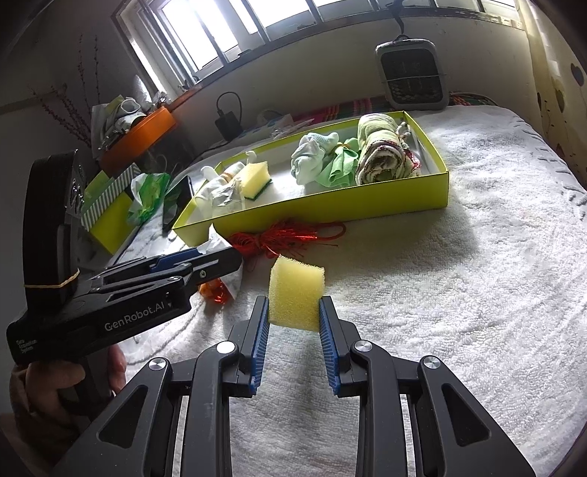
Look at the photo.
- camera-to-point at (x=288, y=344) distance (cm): 13.6
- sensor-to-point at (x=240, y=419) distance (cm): 10.7
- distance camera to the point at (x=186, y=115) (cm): 60.6
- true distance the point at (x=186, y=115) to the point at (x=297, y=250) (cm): 68.2
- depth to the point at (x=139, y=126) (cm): 46.0
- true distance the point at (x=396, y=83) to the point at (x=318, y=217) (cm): 30.9
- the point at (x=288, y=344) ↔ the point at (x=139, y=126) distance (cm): 64.4
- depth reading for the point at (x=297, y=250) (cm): 18.8
